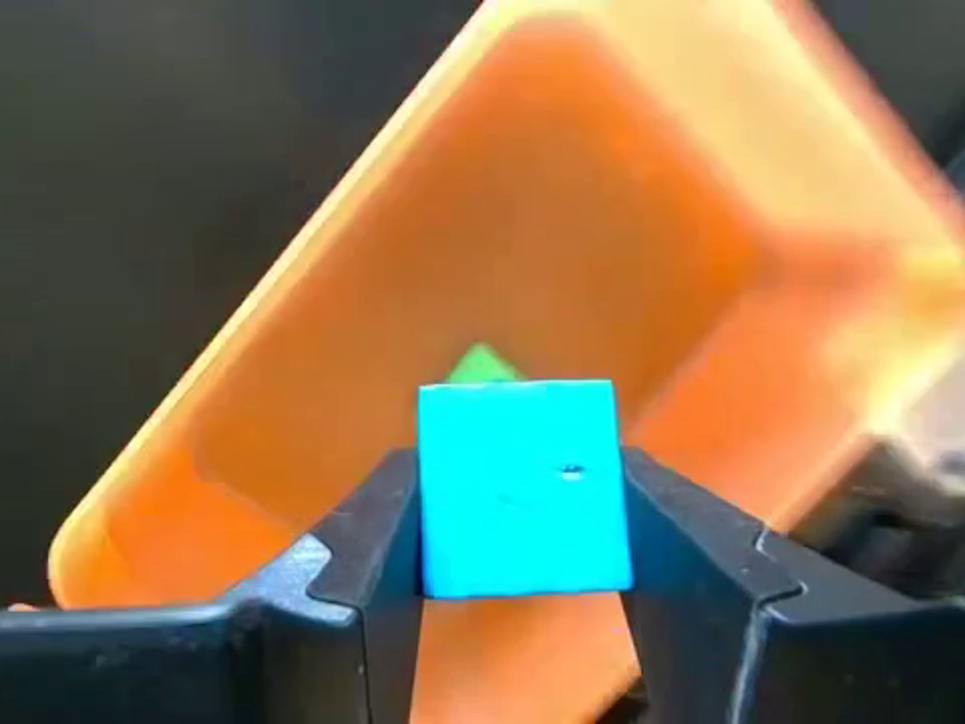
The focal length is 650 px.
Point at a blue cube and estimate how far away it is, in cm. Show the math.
Pixel: (519, 441)
Endpoints: (520, 382), (528, 595)
Size in the image = √((528 − 520)² + (595 − 382)²) = 213 px
Actual size ≈ 3.0 cm
Depth = focal length × actual size ÷ size in the image = 650 × 3.0 ÷ 213 = 9.2 cm
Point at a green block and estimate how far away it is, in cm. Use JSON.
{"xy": [483, 363], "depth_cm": 20.2}
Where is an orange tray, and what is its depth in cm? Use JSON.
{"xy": [644, 204], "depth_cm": 19.7}
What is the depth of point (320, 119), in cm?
18.6
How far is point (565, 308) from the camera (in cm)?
20.3
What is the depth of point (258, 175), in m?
0.188
